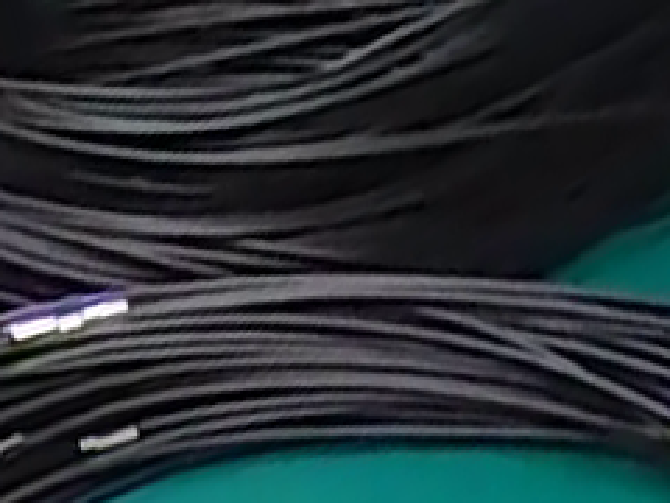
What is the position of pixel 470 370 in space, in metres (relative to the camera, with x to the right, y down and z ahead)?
(0.039, 0.034, 0.547)

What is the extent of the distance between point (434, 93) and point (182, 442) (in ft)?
0.505

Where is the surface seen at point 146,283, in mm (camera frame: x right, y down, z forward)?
(-56, 10, 561)

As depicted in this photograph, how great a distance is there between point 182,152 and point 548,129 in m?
0.125

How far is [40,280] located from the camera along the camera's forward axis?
0.553 metres

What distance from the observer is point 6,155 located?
1.943ft

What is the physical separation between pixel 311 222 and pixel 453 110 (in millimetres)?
64

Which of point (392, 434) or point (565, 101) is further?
point (565, 101)

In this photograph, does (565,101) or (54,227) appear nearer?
(54,227)

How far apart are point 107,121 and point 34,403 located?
11.0 cm

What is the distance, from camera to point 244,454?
21.19 inches

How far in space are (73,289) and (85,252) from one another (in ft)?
0.055

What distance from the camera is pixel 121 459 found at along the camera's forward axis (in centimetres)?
52.1

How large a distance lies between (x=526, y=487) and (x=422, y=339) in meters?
0.054

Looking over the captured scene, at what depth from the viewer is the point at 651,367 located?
0.543m

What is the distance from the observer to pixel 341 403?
1.790ft

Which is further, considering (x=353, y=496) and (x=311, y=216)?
(x=311, y=216)

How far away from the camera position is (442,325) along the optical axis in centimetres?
55.6

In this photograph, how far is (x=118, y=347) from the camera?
0.543 m

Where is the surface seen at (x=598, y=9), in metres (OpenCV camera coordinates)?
(0.089, -0.082, 0.644)

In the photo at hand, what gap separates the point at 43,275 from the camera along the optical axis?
562 millimetres
